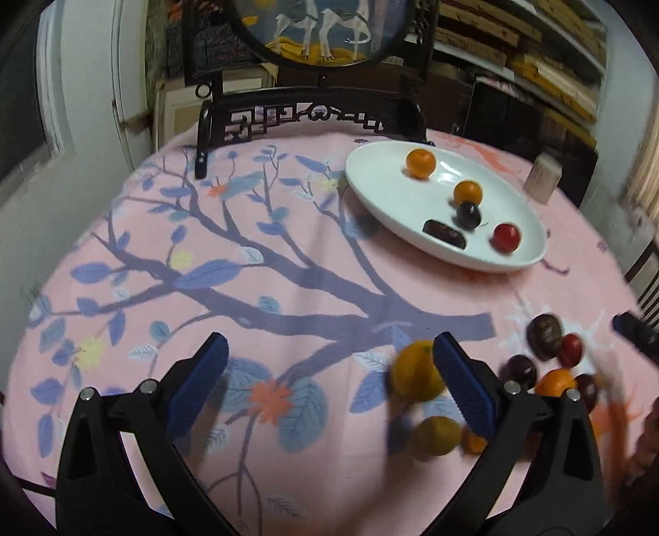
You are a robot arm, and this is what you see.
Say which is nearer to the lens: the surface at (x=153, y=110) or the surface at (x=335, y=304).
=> The surface at (x=335, y=304).
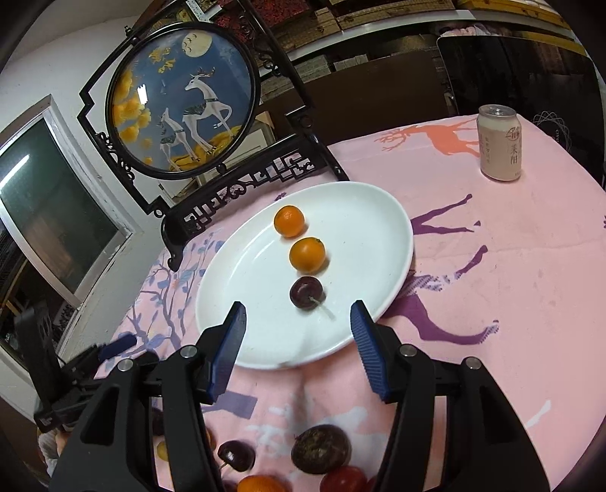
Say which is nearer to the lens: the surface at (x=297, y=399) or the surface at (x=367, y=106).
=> The surface at (x=297, y=399).
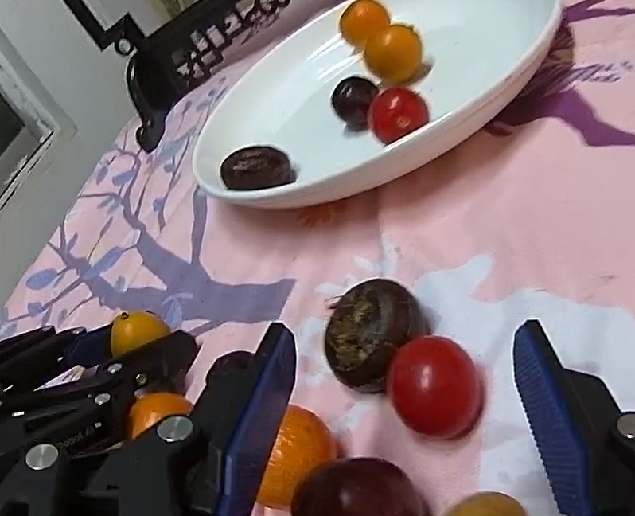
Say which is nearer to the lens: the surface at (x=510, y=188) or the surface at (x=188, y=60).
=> The surface at (x=510, y=188).
